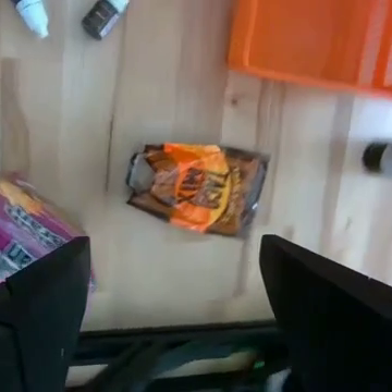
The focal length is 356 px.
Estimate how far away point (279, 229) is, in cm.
33.5
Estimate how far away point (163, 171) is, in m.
0.26
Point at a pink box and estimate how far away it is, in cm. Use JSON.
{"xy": [0, 240], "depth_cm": 15.7}
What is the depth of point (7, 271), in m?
0.16
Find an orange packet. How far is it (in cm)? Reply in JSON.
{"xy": [197, 188], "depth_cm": 29.9}
